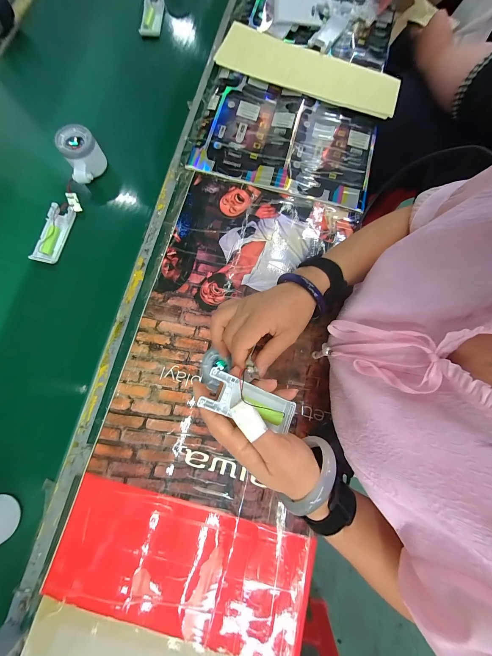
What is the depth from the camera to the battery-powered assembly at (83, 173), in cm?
40.1
